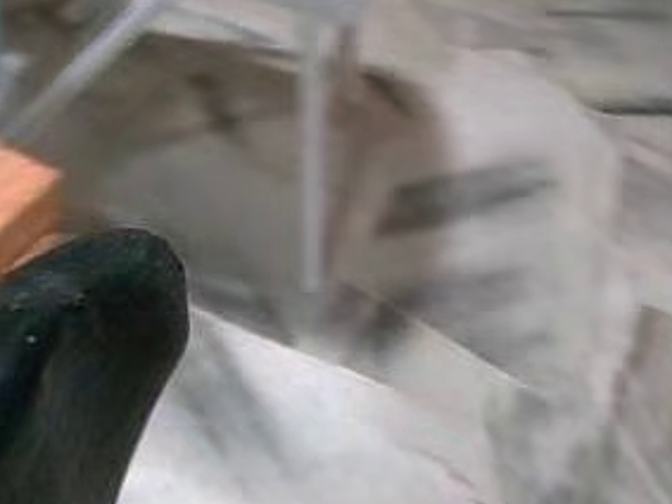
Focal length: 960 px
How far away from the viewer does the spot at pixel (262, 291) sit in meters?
1.180 m

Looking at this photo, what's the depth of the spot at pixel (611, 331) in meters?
1.282 m

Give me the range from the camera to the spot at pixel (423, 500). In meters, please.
1.027 m

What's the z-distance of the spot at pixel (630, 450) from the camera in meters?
1.145 m

